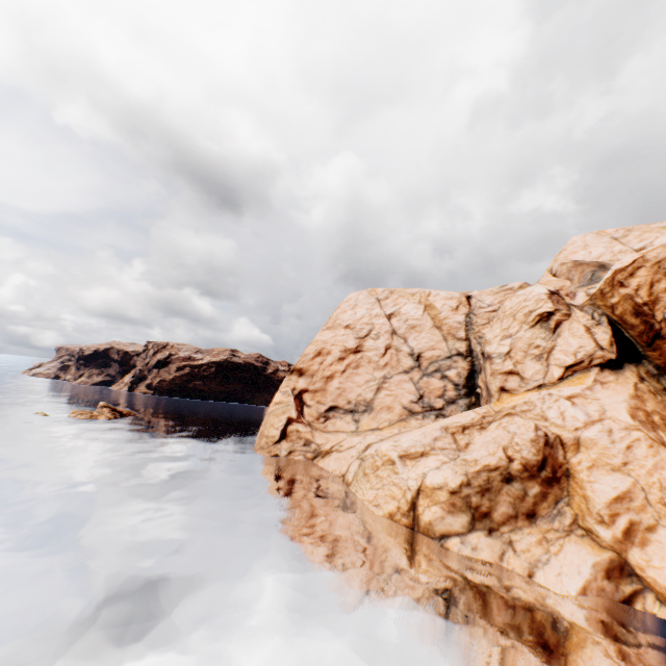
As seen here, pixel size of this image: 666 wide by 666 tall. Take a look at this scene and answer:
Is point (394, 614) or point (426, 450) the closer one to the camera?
point (394, 614)

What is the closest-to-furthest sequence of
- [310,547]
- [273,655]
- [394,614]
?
1. [273,655]
2. [394,614]
3. [310,547]

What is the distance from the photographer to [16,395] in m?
63.6

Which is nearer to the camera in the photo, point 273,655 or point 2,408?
point 273,655

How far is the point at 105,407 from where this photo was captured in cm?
5238

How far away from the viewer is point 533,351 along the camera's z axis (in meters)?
34.7

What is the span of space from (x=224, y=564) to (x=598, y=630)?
17.3m

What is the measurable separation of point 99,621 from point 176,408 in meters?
64.7

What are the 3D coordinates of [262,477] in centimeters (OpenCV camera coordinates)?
(-655, 1344, 3105)

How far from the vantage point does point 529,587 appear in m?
17.5

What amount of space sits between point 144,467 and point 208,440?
13817 mm

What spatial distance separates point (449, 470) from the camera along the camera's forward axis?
79.4ft

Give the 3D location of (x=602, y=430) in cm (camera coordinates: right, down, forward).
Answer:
(1902, 688, 2355)

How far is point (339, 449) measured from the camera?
3862 cm

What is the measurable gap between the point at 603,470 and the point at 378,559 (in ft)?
52.2

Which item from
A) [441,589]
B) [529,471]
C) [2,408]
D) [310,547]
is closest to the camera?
[441,589]

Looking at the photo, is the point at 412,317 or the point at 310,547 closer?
the point at 310,547

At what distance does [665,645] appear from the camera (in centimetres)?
1422

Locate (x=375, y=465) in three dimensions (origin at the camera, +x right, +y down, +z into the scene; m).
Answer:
(3.69, 11.62, 29.17)

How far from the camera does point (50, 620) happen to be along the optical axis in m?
11.9

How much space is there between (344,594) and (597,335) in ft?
103

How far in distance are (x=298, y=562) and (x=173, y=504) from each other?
10.6 meters

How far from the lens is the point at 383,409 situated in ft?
154
